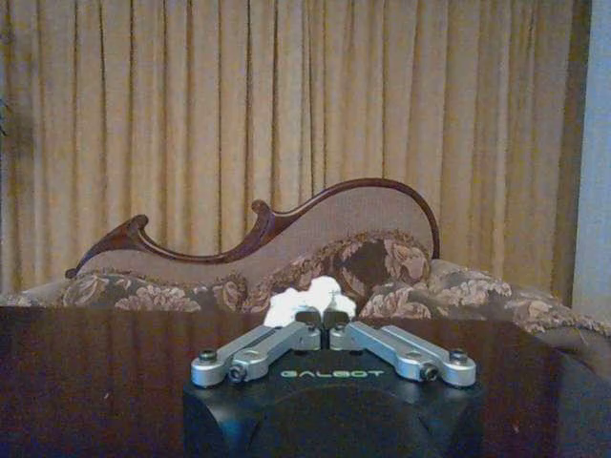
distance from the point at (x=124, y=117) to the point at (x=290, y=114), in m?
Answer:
0.98 m.
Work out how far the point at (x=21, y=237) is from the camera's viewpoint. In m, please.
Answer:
2.24 m.
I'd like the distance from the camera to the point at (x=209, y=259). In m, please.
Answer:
1.71 m.
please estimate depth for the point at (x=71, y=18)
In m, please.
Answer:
2.15 m.
